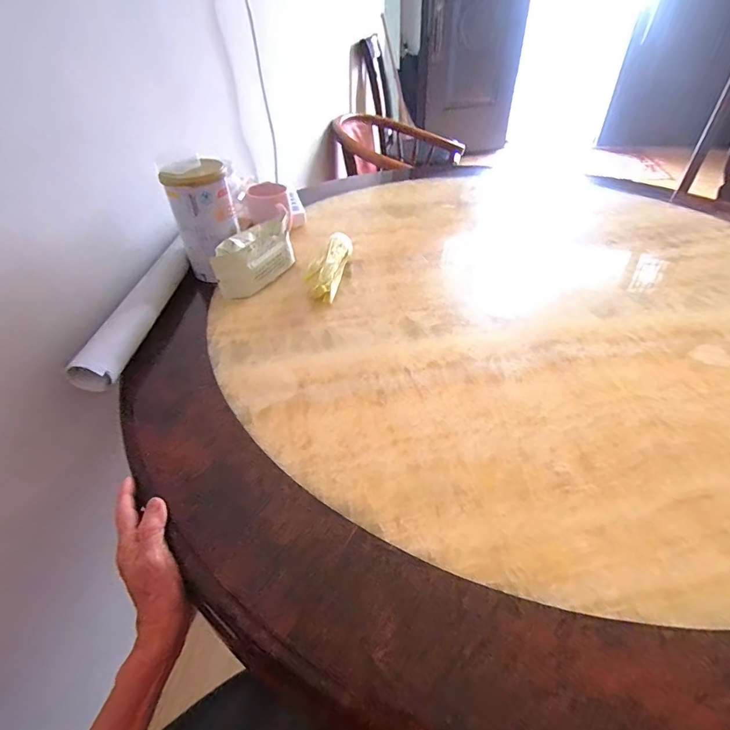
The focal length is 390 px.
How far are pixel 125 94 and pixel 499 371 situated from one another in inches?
31.23

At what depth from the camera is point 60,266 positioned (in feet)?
2.266

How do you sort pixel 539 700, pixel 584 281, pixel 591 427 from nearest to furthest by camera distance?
pixel 539 700
pixel 591 427
pixel 584 281

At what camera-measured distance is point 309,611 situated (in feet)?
1.042

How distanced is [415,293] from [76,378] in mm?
499

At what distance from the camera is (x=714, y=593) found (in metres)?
0.318

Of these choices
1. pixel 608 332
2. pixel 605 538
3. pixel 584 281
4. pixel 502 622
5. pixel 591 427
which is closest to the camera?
pixel 502 622

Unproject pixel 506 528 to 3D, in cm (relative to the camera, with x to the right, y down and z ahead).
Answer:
(13.1, 15.2, 36.4)

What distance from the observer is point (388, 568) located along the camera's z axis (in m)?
0.339

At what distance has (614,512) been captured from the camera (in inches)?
14.69

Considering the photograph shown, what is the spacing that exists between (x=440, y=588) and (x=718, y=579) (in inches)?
9.10

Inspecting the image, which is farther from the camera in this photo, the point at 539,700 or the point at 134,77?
the point at 134,77

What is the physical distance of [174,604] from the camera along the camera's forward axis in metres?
0.346

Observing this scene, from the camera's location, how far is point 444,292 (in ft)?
2.194

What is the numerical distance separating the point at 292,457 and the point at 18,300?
63.0 cm

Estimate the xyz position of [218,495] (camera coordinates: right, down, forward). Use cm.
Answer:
(-14.6, 13.0, 39.1)

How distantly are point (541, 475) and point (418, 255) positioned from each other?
0.494m

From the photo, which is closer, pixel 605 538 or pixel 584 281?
pixel 605 538

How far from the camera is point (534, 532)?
360mm

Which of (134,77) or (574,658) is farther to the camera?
(134,77)

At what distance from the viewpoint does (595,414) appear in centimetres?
46.2

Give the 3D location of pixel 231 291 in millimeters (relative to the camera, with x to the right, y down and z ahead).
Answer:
(-218, -120, 641)

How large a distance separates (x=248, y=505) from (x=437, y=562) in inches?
7.30
